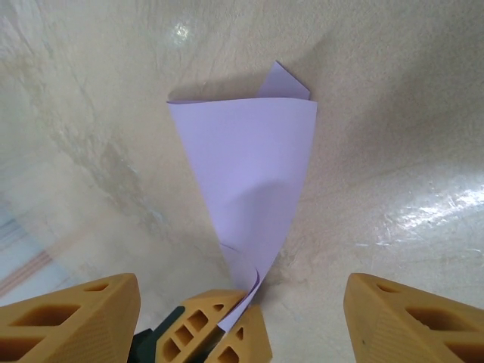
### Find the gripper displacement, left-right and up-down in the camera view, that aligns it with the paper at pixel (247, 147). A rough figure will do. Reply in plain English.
For a straight-on approach to the paper, shift the end effector 0 cm right and 2 cm up.

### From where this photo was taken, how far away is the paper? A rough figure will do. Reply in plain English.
In camera coordinates, the paper has a depth of 14 cm.

